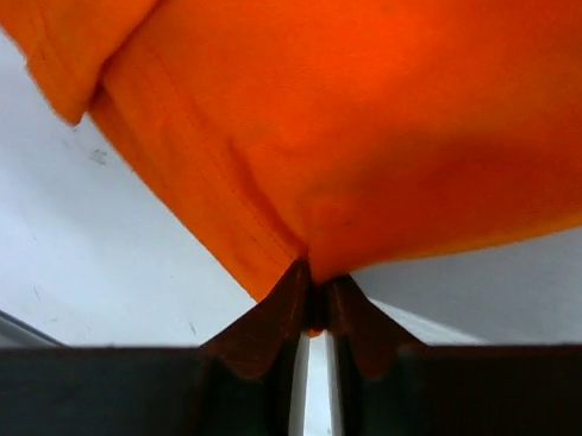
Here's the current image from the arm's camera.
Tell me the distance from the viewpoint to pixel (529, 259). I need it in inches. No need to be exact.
Roughly 5 in
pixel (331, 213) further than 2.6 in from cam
Yes
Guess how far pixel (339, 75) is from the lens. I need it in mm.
Roughly 114 mm
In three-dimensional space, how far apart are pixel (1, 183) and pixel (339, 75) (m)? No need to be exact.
Roughly 0.17 m
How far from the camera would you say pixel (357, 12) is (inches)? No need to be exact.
Roughly 4 in
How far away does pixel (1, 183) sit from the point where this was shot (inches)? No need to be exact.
Roughly 8 in
